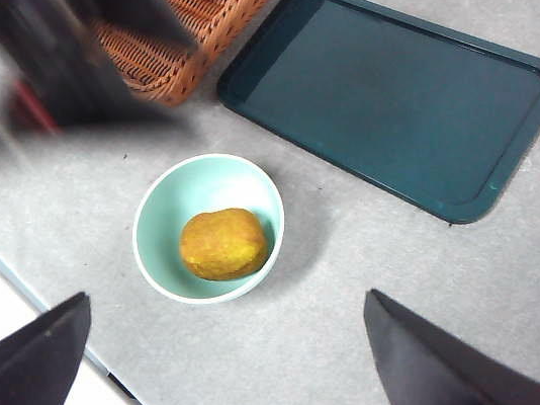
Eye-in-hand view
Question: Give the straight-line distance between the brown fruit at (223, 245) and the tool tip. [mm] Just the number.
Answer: 223

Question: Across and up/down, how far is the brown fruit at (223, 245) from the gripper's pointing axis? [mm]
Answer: left by 3, down by 88

